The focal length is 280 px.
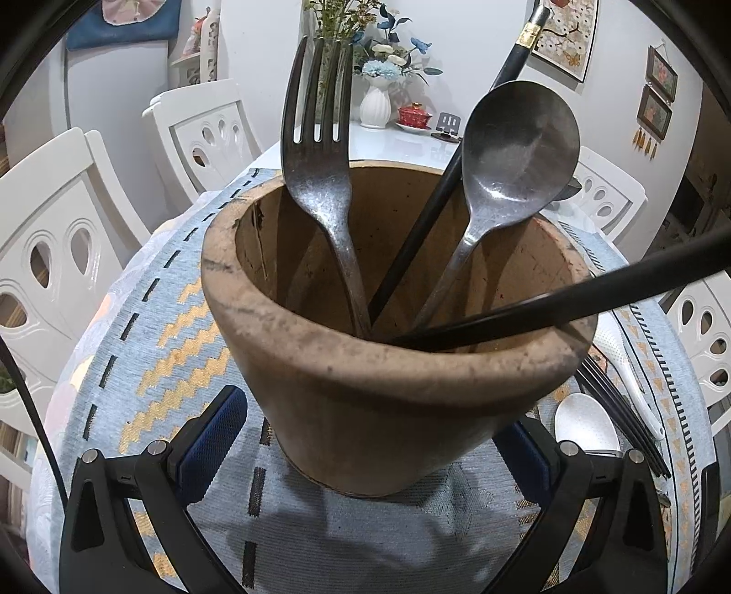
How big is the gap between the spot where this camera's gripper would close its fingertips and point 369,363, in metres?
0.101

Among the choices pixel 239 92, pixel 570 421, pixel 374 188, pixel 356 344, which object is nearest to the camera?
pixel 356 344

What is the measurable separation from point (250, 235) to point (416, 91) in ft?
3.206

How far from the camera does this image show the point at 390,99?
29.49 inches

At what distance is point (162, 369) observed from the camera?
148 mm

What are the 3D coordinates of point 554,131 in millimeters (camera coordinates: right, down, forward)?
(60, -55, 59)

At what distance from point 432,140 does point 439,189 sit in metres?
0.804

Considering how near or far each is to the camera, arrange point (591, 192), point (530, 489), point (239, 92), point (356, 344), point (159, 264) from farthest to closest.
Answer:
point (591, 192) → point (239, 92) → point (159, 264) → point (530, 489) → point (356, 344)

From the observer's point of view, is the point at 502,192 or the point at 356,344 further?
the point at 502,192

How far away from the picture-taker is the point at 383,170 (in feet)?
0.294

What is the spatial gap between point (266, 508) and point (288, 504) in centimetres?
1.2

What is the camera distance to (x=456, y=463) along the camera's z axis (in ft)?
0.439

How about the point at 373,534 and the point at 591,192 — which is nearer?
the point at 373,534

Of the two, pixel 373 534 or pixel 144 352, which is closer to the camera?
pixel 373 534

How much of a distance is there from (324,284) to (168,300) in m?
0.158

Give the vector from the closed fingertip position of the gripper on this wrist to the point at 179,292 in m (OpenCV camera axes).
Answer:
(-0.148, -0.047, 0.061)

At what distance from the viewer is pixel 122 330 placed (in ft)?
0.513

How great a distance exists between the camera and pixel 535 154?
0.219 ft

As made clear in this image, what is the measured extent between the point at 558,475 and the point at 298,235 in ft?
0.357

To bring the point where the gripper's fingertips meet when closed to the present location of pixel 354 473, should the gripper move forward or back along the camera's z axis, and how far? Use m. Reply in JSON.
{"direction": "back", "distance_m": 0.061}

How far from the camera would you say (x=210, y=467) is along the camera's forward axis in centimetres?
7.0

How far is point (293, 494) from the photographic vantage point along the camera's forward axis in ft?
0.376

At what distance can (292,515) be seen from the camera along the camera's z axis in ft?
0.349

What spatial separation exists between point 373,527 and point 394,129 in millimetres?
933

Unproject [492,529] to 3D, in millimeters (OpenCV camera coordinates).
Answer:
(71, 121, 105)

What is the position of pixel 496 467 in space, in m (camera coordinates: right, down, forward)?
(0.078, 0.094, 0.132)

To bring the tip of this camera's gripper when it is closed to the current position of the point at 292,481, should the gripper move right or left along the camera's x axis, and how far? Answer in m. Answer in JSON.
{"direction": "left", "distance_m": 0.036}
